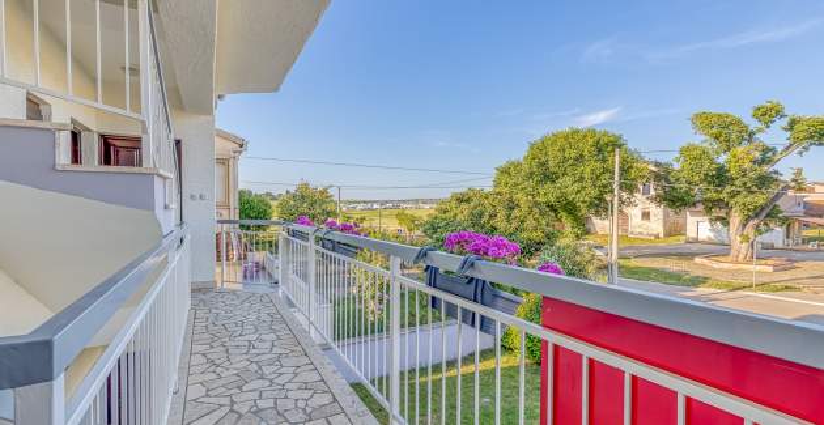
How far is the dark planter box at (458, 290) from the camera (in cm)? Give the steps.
Edges: (426, 266), (474, 324)
True span ≈ 27.3 cm
Apparent span = √((474 - 426)² + (324 - 266)²) = 75 px
Focal length ≈ 410 px
Distance from the camera = focal length × true span / apparent span = 410 × 27.3 / 75 = 149.2 cm
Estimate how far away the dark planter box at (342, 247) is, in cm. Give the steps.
Edges: (319, 241), (358, 253)
True span ≈ 28.2 cm
Apparent span = √((358 - 319)² + (253 - 241)²) = 41 px
Distance from the camera = focal length × true span / apparent span = 410 × 28.2 / 41 = 282.0 cm
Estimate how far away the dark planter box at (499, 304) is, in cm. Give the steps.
Edges: (490, 282), (490, 332)
True span ≈ 15.6 cm
Apparent span = 332 - 282 = 50 px
Distance from the camera = focal length × true span / apparent span = 410 × 15.6 / 50 = 127.9 cm
